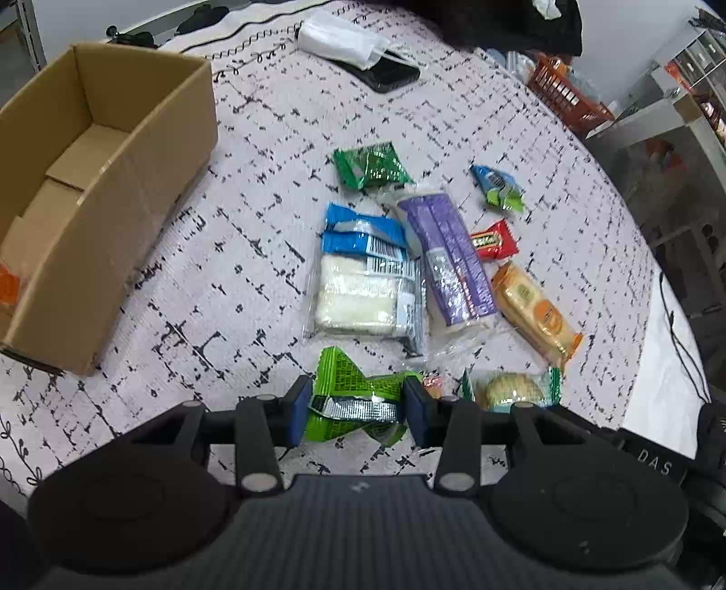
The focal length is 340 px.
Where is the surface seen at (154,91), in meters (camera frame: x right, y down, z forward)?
(-0.151, -0.156, 0.179)

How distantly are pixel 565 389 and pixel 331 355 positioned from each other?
0.240m

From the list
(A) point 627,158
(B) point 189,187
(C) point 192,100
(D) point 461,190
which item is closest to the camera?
(C) point 192,100

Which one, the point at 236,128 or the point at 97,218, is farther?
the point at 236,128

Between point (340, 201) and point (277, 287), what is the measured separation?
89 millimetres

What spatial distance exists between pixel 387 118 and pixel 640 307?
417 mm

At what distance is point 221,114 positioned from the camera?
0.852ft

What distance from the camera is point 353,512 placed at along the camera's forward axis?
52 millimetres

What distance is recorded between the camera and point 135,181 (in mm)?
149

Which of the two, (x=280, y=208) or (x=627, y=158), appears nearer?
(x=280, y=208)

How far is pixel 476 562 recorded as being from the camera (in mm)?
38

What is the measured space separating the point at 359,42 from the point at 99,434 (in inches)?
16.93

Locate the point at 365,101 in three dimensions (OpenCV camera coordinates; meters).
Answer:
(0.006, -0.206, 0.304)

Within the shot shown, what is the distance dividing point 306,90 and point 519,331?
302mm

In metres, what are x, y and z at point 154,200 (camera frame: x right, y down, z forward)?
(-0.128, -0.064, 0.177)

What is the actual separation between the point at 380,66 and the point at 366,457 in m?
0.393

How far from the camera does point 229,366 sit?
20.3 centimetres

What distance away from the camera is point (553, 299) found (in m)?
0.289

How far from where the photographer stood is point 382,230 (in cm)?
25.0

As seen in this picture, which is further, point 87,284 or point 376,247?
point 376,247

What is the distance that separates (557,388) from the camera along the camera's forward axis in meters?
0.209

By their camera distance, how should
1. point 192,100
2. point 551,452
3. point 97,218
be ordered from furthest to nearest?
1. point 192,100
2. point 97,218
3. point 551,452

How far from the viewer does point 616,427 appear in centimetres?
28.3
